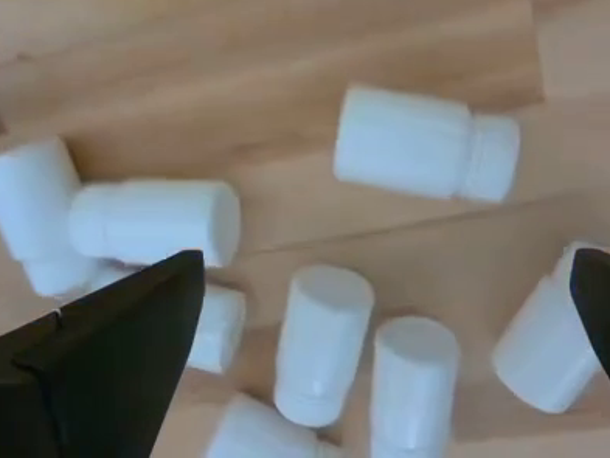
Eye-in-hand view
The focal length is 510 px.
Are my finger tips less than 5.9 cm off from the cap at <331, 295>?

no

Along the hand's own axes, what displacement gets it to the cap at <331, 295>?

left 1.6 cm, down 7.2 cm, forward 9.8 cm

